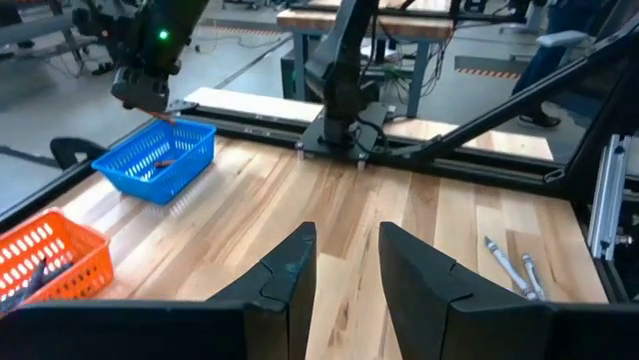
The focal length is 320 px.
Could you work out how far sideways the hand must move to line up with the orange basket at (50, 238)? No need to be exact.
Roughly 33 centimetres left.
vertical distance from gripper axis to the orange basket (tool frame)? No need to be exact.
Roughly 14 centimetres down.
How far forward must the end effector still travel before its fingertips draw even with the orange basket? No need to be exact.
24 centimetres along the approach axis.
